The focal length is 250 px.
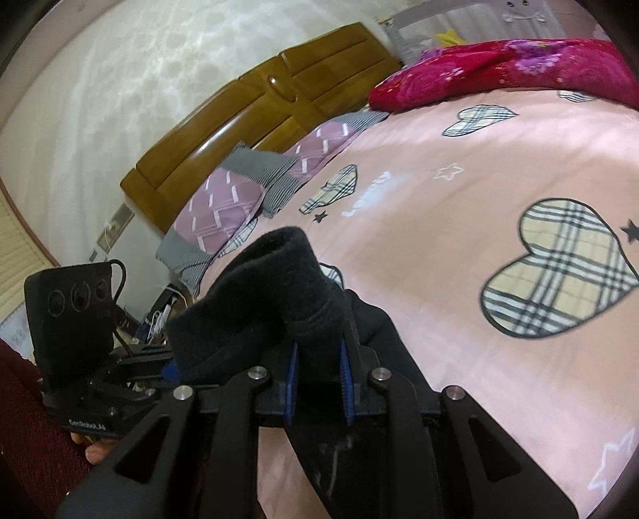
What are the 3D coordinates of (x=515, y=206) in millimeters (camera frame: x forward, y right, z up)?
(242, 264, 76)

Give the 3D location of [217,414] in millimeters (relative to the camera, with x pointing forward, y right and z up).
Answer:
(61, -31, -47)

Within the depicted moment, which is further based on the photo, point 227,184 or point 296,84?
point 296,84

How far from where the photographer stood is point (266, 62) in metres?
0.933

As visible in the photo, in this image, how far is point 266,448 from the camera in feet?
0.774

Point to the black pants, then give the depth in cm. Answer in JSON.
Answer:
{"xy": [275, 287], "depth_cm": 9.9}

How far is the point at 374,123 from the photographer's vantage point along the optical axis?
82.2 cm

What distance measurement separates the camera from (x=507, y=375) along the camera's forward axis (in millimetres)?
146

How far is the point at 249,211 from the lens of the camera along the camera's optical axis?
84.5cm

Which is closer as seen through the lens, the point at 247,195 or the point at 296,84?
the point at 247,195

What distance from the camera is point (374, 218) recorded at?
1.415 ft

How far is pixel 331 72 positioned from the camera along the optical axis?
106.3 cm

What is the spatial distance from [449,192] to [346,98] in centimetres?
110.9

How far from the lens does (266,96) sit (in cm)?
98.1

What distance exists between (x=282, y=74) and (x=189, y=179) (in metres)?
0.710

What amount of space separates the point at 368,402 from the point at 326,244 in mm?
413

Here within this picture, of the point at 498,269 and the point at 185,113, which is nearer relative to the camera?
the point at 498,269

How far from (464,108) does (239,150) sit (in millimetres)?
876
